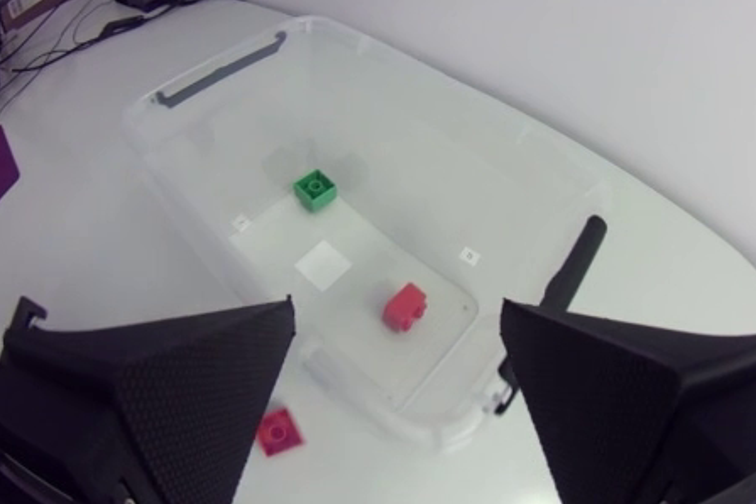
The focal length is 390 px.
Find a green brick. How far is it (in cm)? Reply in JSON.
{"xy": [313, 186], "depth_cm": 38.1}
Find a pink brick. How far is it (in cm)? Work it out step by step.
Location: (408, 306)
Endpoints: (387, 328), (422, 289)
Size in pixels = √((422 - 387)² + (328 - 289)²) = 52 px
True size ≈ 4.5 cm
Depth = focal length × true size / size in pixels = 390 × 4.5 / 52 = 33.8 cm
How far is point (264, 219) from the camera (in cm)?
37.5
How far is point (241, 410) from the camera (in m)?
0.073
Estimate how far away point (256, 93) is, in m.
0.296
